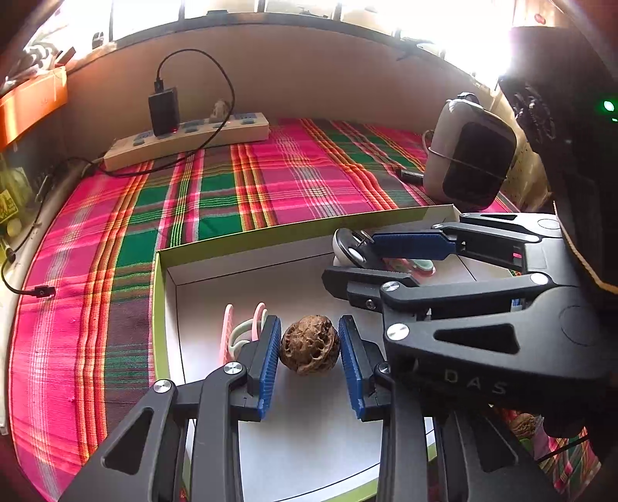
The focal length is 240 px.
Query: please estimate depth for the spot at (318, 445)
Result: ~3.8 inches
Query: please estimate depth for the spot at (207, 342)
Result: ~4.9 inches
Query: please estimate depth for the spot at (415, 432)
Result: ~1.8 inches
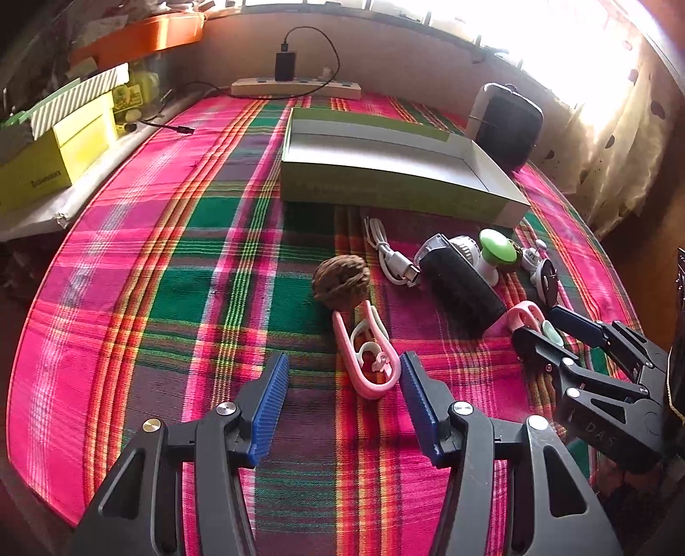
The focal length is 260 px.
Query: please estimate depth for the spot at (321, 121)
Result: ~10.4 inches
Query: please estimate depth for the spot at (362, 472)
Result: ~4.0 inches
Query: please estimate depth for the spot at (311, 403)
Result: ~4.7 inches
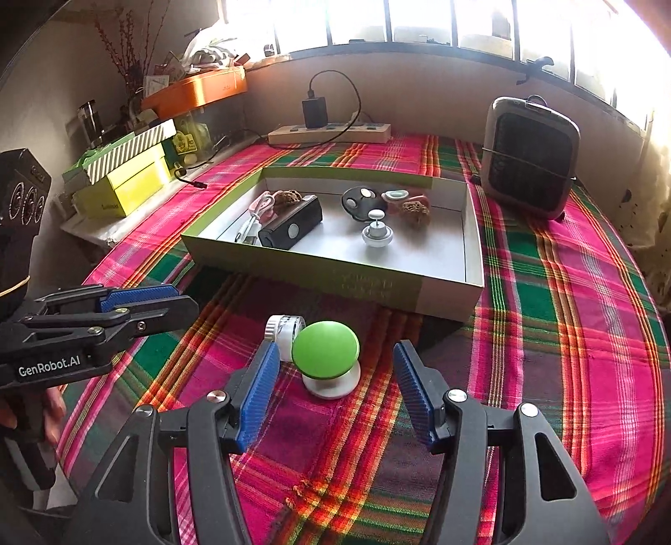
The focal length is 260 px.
Query: please estimate depth for the spot at (235, 257)
Result: ~7.6 inches
Query: please estimate depth for the spot at (498, 177)
Result: ~9.3 inches
Query: please estimate depth for the spot at (290, 351)
Result: ~5.3 inches
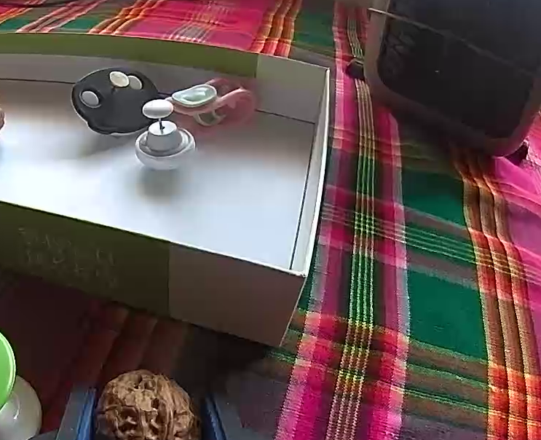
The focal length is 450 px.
Query: please estimate depth for the spot at (126, 274)
Result: ~5.2 inches
Query: please estimate depth for the spot at (257, 184)
Result: ~7.9 inches
Query: please estimate depth for the spot at (180, 76)
Result: ~9.5 inches
